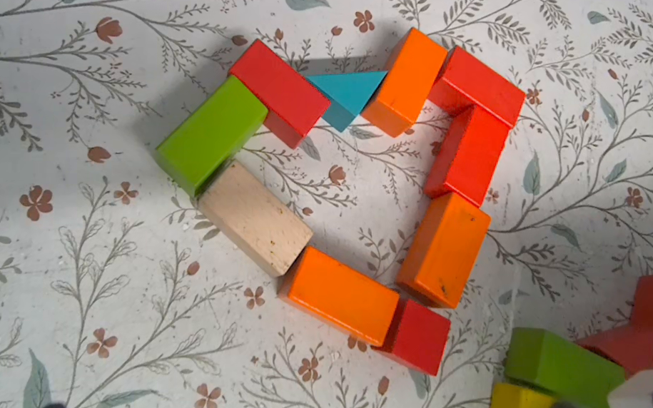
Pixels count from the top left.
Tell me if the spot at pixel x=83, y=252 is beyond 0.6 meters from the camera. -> no
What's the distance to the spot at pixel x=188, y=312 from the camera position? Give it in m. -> 0.270 meters
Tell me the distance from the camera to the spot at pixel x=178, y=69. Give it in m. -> 0.290 meters
